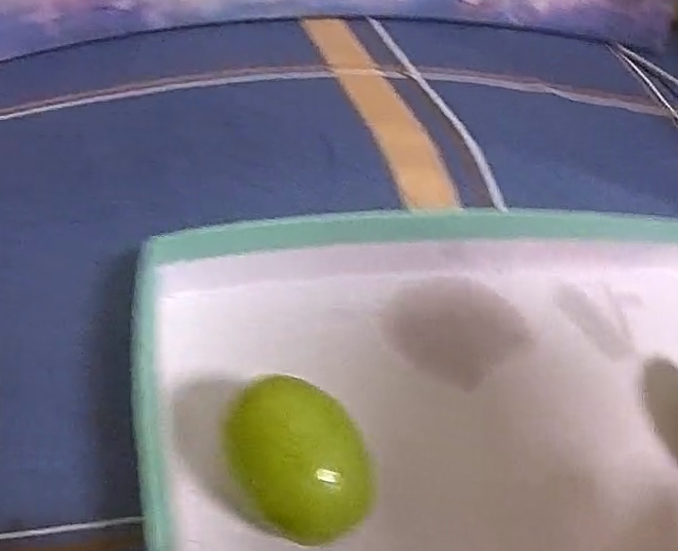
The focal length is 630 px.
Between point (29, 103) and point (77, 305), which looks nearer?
point (77, 305)

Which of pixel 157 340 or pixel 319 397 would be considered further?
pixel 157 340

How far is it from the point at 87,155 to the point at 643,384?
10.44 inches

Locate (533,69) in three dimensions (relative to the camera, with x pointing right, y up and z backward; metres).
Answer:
(0.130, 0.141, -0.389)

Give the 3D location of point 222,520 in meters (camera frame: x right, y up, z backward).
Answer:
(-0.036, -0.076, -0.181)

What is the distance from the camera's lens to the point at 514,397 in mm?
227

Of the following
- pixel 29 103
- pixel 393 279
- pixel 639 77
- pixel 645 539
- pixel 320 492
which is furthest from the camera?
pixel 639 77

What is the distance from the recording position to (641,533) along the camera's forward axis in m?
0.201

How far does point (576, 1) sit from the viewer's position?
0.421 metres

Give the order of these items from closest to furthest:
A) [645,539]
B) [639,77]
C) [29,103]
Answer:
1. [645,539]
2. [29,103]
3. [639,77]

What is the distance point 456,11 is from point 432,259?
0.242 metres

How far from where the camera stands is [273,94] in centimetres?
32.0

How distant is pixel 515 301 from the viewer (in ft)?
0.841

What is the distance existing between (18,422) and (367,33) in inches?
12.14

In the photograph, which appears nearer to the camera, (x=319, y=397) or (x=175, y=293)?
(x=319, y=397)

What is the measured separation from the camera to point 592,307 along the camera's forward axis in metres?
0.263

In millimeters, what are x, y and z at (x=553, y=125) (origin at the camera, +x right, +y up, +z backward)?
(124, 92, -345)

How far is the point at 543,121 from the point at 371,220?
6.66 inches

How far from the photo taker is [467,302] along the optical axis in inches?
9.88

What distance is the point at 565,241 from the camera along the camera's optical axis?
262 millimetres

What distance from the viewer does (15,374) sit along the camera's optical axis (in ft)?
0.673

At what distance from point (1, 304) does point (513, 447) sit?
0.201 meters

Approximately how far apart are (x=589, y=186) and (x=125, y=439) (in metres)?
0.257
